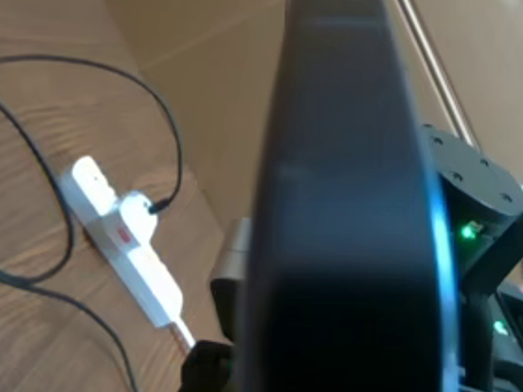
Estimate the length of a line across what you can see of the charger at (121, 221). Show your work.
Actual span ≈ 20.5 cm
Opposite edges: (77, 160), (181, 303)
Apparent span = sqrt((181 - 77)^2 + (303 - 160)^2) = 177 px
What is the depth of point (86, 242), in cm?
62.4
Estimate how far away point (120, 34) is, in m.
1.01
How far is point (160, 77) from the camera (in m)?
1.03
